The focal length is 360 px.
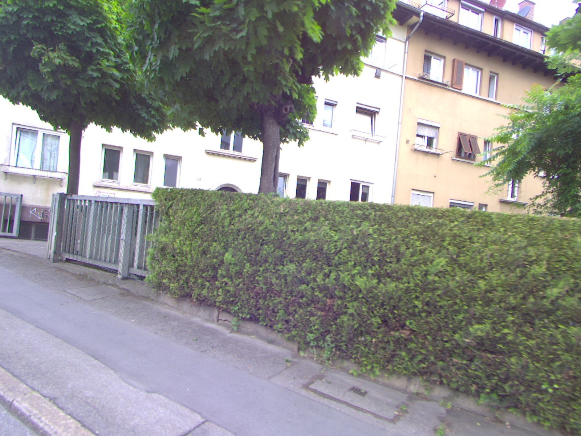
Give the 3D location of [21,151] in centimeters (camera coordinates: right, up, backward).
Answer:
(-748, 178, -1029)

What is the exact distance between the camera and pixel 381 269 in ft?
10.5

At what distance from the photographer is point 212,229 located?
4360 millimetres

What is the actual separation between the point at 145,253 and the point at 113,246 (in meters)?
0.93

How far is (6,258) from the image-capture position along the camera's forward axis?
6.92 m

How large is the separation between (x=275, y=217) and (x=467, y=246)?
196 centimetres

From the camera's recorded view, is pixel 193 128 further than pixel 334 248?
Yes

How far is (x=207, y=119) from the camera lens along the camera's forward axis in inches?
171

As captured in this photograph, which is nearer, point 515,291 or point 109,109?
point 515,291

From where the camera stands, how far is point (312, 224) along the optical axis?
371 centimetres

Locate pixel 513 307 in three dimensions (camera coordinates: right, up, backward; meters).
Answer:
(1.69, -0.66, -2.64)

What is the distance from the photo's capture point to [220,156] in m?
12.1

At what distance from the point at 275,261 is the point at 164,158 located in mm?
9004

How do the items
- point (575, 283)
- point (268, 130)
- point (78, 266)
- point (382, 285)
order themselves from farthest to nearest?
point (78, 266) → point (268, 130) → point (382, 285) → point (575, 283)

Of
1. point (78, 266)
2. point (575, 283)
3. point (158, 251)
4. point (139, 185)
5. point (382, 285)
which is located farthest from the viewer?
point (139, 185)

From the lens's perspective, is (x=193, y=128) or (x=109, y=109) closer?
(x=193, y=128)

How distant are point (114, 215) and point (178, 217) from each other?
1869 mm

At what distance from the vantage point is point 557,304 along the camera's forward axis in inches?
97.7

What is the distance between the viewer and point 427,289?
9.71 ft

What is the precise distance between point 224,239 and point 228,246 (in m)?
0.10

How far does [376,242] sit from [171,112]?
2.69m

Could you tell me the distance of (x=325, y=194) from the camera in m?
15.0

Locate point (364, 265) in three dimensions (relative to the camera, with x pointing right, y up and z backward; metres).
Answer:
(0.68, -0.42, -3.28)
